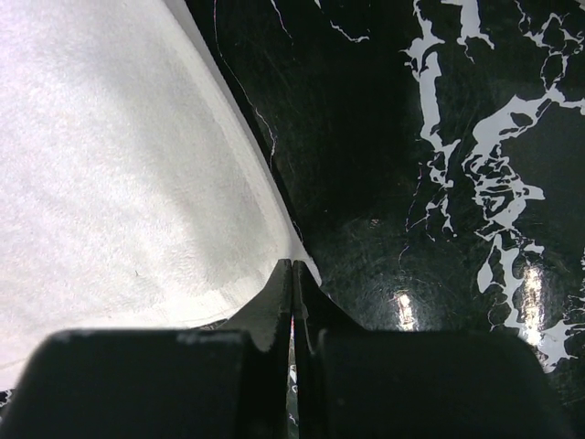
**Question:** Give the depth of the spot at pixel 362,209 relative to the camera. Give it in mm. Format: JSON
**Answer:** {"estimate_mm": 148}

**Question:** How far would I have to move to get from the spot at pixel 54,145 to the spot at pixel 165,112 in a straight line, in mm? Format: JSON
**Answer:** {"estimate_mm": 50}

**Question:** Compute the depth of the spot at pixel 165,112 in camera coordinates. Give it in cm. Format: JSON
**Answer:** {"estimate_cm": 13}

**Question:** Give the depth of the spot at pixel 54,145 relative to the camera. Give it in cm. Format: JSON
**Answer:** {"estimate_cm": 14}

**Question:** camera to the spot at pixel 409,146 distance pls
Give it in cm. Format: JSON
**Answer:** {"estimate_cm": 13}

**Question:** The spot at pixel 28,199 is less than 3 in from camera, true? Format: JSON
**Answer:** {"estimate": false}

